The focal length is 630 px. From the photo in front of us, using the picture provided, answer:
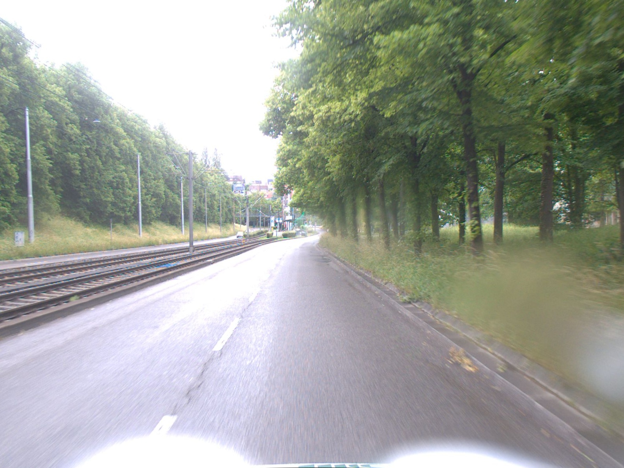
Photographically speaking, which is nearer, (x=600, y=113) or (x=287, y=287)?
(x=287, y=287)

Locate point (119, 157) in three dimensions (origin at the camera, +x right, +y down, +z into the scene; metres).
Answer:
(-22.63, -8.58, 74.17)

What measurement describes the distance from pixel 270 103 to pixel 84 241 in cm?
3737

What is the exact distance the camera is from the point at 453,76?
12.0m

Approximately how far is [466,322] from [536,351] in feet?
8.94

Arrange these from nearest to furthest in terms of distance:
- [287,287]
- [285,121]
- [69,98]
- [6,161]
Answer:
[287,287] < [285,121] < [6,161] < [69,98]

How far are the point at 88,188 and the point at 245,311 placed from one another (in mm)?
60306

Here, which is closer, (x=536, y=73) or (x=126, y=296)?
(x=536, y=73)

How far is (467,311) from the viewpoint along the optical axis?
981cm

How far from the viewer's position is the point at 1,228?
44.4 m

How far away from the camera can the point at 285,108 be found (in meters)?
23.5

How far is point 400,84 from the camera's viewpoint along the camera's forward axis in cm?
1342

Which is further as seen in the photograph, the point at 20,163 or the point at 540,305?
the point at 20,163

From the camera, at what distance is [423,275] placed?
46.7 feet

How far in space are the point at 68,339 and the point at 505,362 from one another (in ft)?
19.2

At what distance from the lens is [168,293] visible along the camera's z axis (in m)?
15.6

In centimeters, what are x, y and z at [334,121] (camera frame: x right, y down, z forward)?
(69, -334, 1953)

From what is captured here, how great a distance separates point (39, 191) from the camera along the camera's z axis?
171ft

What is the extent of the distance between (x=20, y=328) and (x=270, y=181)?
1505 inches

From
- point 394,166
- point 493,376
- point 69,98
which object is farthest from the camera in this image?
point 69,98

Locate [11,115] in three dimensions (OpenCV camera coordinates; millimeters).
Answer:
(-25020, -9447, 52565)

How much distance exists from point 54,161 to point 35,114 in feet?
27.5

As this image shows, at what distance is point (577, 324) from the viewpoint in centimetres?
612
